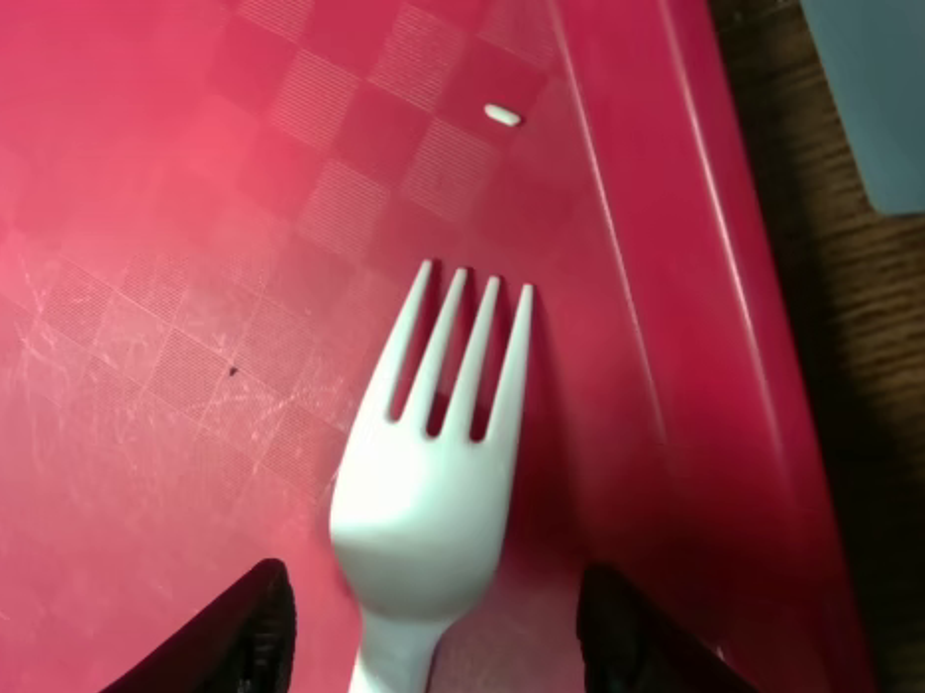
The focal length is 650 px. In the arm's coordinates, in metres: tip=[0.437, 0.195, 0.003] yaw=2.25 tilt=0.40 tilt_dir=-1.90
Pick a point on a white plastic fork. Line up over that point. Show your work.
White plastic fork: at (432, 456)
Where the gripper would land: (434, 590)
Error right in the picture ≈ 0.000 m
Error up in the picture ≈ 0.021 m
Picture right, in the arm's axes = (cos(yaw), sin(yaw)) = (cos(2.25), sin(2.25)) = (-0.628, 0.778)
Picture up, in the arm's axes = (-sin(yaw), cos(yaw)) = (-0.778, -0.628)
Move = error right × picture right + error up × picture up = 0.000 × (-0.628, 0.778) + 0.021 × (-0.778, -0.628) = (-0.016, -0.013) m
New position = tip + move = (0.437, 0.195) + (-0.016, -0.013) = (0.421, 0.182) m
Length of the move = √((-0.016)² + (-0.013)²) = 0.021 m
Lined up already (within 0.02 m)? 0.021 ≥ 0.02, so no
